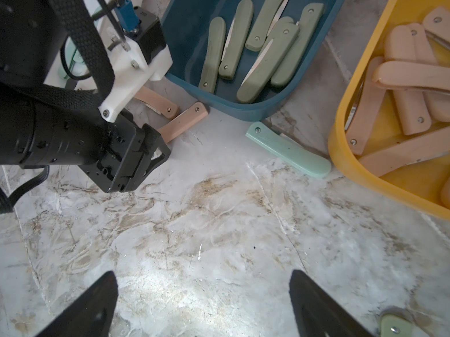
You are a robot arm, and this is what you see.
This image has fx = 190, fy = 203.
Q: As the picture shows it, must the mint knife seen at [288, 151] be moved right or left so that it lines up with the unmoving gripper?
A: left
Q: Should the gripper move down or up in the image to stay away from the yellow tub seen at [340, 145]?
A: down
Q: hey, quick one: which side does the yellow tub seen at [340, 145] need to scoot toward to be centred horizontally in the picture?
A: left
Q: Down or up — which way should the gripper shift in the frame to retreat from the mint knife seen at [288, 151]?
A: down
